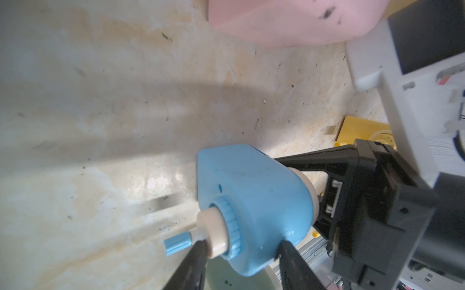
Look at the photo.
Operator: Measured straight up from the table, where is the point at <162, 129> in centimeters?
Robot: 0.0
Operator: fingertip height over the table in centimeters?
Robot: 6.5
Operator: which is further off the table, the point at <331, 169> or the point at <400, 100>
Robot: point at <400, 100>
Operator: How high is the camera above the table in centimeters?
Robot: 11.7
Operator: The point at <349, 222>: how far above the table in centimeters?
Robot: 9.2
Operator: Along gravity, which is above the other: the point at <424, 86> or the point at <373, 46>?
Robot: point at <424, 86>
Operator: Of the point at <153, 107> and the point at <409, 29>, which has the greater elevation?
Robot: point at <409, 29>
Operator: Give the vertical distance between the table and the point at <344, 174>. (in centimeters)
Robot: 7.8
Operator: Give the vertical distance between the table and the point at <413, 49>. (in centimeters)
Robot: 8.8
